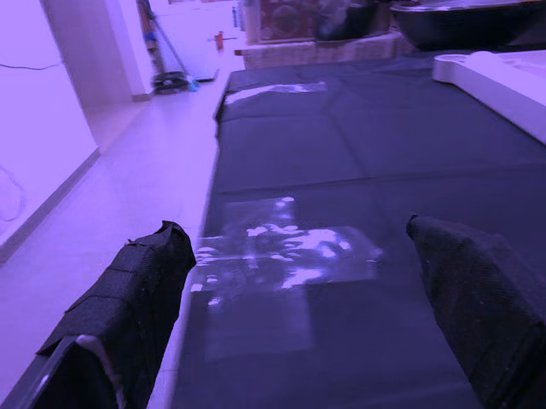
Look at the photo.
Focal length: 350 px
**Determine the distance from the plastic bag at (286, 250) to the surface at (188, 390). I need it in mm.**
Best guess: 110 millimetres.

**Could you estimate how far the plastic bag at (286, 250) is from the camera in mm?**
That's 251 millimetres.

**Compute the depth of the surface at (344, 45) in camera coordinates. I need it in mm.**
Roughly 1019 millimetres.

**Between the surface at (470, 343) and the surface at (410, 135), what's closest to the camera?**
The surface at (470, 343) is nearer.

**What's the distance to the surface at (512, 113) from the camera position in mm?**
It's roughly 407 millimetres from the lens.

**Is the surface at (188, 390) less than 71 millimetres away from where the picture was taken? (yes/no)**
no

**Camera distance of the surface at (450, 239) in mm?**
Around 84 millimetres.

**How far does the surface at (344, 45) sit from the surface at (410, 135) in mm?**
Close to 729 millimetres.

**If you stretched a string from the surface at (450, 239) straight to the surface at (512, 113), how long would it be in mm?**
I'd say 413 millimetres.

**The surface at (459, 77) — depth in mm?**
Somewhere near 515 millimetres.

